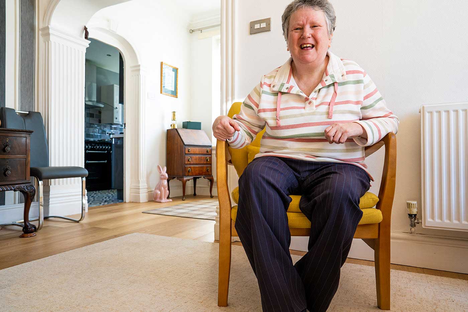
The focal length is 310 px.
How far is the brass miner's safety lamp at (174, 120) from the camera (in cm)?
441.0
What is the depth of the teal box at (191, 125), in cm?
458.2
